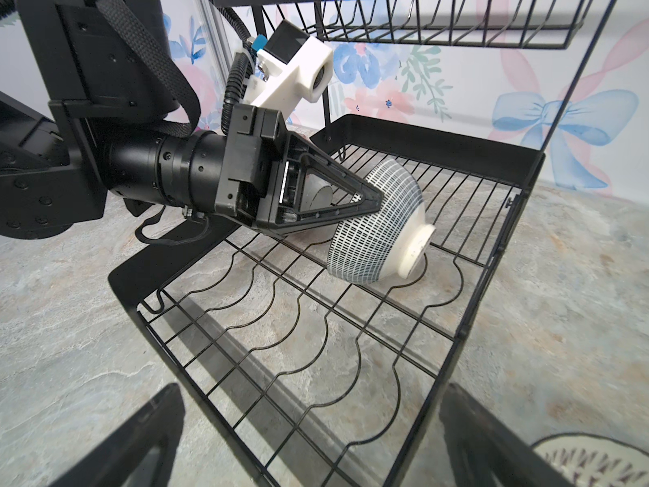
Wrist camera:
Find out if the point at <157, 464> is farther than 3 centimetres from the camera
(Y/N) Y
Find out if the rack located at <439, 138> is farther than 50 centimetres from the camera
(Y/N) N
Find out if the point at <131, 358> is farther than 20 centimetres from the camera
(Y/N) Y
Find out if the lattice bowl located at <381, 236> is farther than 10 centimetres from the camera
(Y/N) Y
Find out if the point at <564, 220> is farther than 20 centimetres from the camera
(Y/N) Y
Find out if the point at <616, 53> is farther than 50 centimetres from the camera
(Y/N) N
